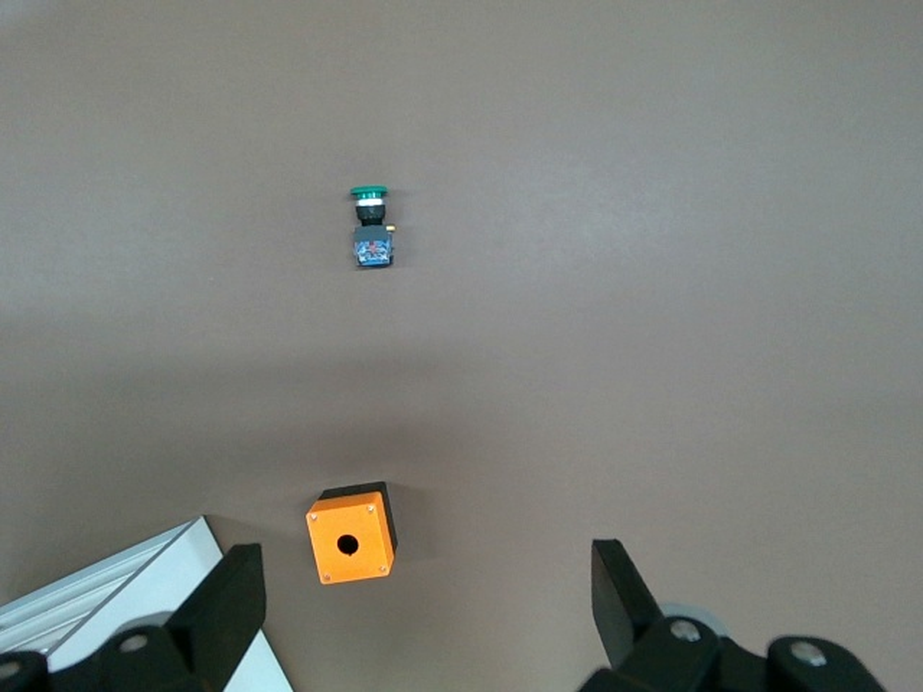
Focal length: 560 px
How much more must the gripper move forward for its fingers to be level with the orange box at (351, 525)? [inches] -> 15 in
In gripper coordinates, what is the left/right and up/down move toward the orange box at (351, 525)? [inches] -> left by 4 in, down by 6 in
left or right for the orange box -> left
